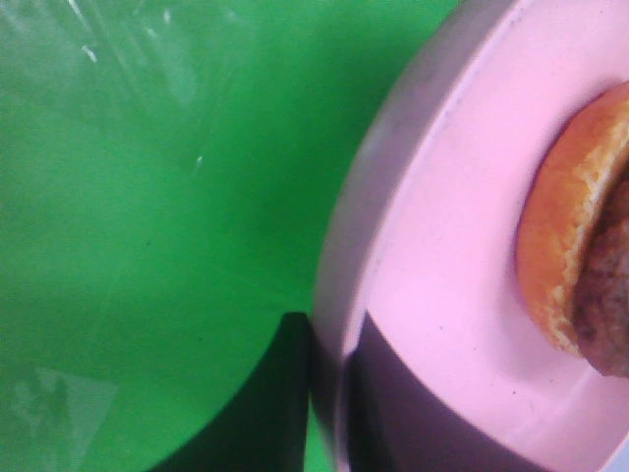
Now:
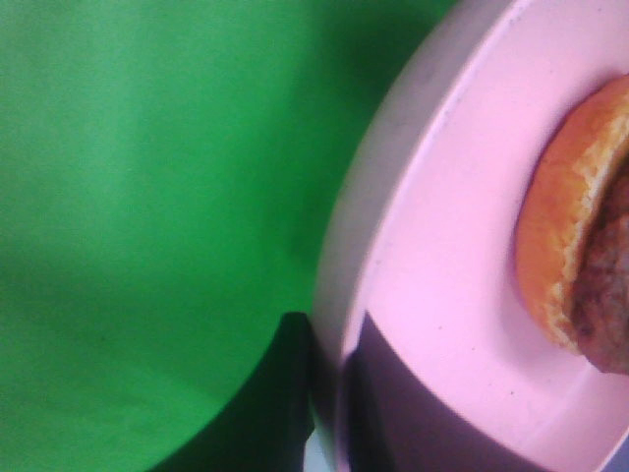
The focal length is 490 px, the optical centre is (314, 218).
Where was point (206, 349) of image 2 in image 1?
hidden
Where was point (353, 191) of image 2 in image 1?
moved
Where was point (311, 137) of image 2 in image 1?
hidden
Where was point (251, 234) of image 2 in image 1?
hidden
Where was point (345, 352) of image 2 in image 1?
moved
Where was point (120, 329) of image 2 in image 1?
hidden
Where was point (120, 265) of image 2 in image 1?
hidden
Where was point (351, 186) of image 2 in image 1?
moved
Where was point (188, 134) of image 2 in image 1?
hidden
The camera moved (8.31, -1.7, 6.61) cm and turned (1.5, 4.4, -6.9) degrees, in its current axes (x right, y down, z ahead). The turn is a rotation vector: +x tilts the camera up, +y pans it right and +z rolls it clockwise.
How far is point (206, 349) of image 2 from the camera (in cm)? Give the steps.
In image 1: hidden, so can't triangulate
Depth by eye ≈ 22.0 cm
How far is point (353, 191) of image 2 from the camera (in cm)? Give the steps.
In image 1: it moved, so can't triangulate
Depth by eye ≈ 9.6 cm
